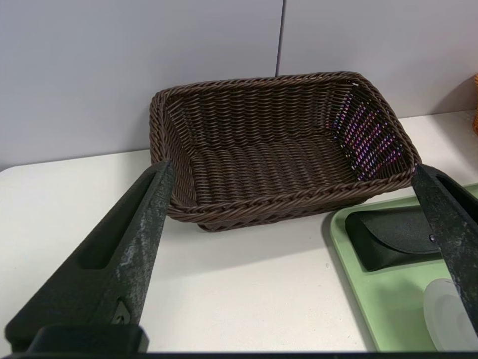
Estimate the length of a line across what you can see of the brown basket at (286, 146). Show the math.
Real size ≈ 18.8 cm
Edge pixels: (273, 77), (294, 217)
Apparent size = √((294 − 273)² + (217 − 77)²) = 142 px
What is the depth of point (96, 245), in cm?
7.9
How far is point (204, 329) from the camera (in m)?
0.336
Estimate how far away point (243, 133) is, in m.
0.472
